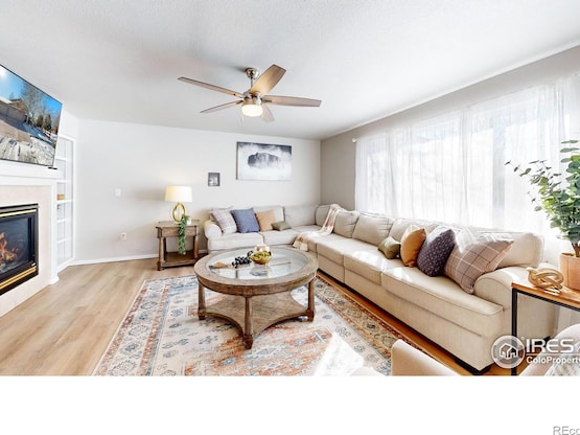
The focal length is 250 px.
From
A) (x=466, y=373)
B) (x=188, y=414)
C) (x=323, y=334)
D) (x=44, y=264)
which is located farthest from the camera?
(x=44, y=264)

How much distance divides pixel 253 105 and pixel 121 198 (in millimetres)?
3214

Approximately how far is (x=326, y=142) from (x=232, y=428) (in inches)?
206

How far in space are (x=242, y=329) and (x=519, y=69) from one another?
3.20 m

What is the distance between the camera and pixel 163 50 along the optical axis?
192cm

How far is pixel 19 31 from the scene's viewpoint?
1698 millimetres

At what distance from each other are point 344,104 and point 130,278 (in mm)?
3629

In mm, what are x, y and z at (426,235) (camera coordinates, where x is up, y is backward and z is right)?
(-181, -2484, 1350)

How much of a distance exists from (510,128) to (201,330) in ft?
10.6

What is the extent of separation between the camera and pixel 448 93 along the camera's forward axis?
110 inches

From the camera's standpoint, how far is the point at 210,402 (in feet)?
1.83

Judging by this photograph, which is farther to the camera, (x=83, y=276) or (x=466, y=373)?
(x=83, y=276)

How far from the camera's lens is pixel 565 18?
161 centimetres

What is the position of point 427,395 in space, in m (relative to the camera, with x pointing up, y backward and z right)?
(-0.43, -0.60, 0.33)

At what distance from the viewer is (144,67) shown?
219 centimetres

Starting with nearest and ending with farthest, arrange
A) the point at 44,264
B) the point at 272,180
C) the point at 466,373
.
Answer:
the point at 466,373
the point at 44,264
the point at 272,180

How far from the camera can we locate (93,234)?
12.9 feet

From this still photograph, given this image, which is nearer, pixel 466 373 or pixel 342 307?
pixel 466 373

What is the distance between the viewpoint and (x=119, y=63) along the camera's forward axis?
2114 mm

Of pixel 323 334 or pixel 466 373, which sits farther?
pixel 323 334

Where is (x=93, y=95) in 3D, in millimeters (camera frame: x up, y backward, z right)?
(1413, -2843, -2282)

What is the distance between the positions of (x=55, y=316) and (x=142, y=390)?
2.56 metres

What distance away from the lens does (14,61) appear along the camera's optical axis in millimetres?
2070
